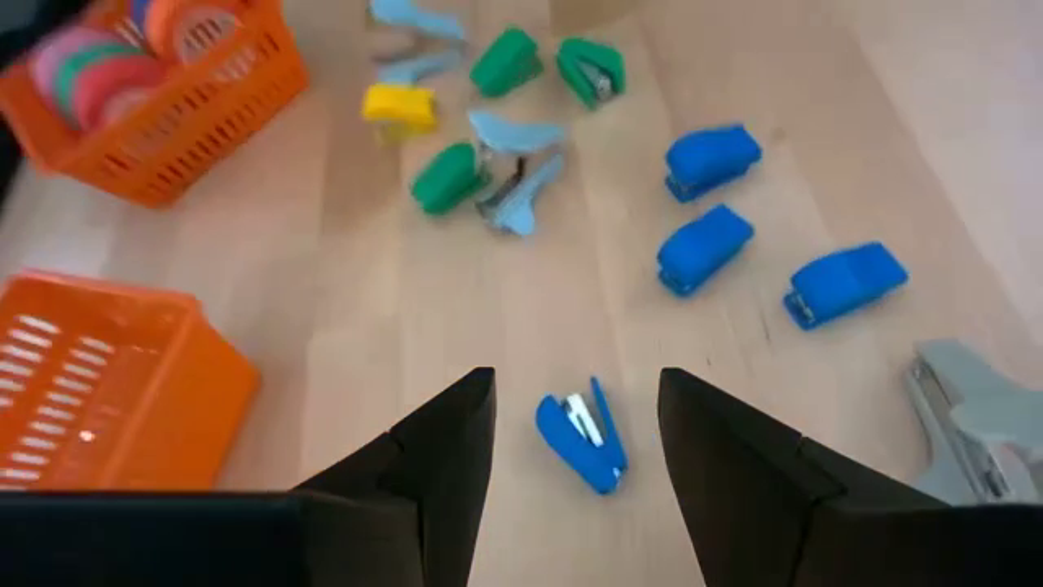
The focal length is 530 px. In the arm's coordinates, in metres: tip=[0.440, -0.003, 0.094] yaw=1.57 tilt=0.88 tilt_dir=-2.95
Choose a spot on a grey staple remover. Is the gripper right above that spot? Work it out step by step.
Grey staple remover: at (970, 431)
Going straight down, the gripper lands at: (612, 468)
Offset right in the image: about 0.099 m
Offset up in the image: about 0.000 m
Image right, in the arm's axes = (cos(yaw), sin(yaw)) = (cos(1.57), sin(1.57)) = (0.001, 1.000)
Image up, in the arm's axes = (-sin(yaw), cos(yaw)) = (-1.000, 0.001)
Move = offset right * image right + offset up * image up = 0.099 * (0.001, 1.000) + 0.000 * (-1.000, 0.001) = (0.000, 0.099) m
Goal = tip + move = (0.440, -0.003) + (0.000, 0.099) = (0.440, 0.096) m
Distance to move = sqrt(0.000^2 + 0.099^2) = 0.099 m
Lined up (within 0.02 m)? 0.099 >= 0.02, so no
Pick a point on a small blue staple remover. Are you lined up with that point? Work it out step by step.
Small blue staple remover: at (582, 441)
Going straight down, the gripper lands at: (612, 468)
Offset right in the image: about -0.009 m
Offset up in the image: about 0.009 m
Image right, in the arm's axes = (cos(yaw), sin(yaw)) = (cos(1.57), sin(1.57)) = (0.001, 1.000)
Image up, in the arm's axes = (-sin(yaw), cos(yaw)) = (-1.000, 0.001)
Move = offset right * image right + offset up * image up = -0.009 * (0.001, 1.000) + 0.009 * (-1.000, 0.001) = (-0.009, -0.009) m
Goal = tip + move = (0.440, -0.003) + (-0.009, -0.009) = (0.431, -0.012) m
Distance to move = sqrt((-0.009)^2 + (-0.009)^2) = 0.013 m
Lined up (within 0.02 m)? 0.013 < 0.02, so yes
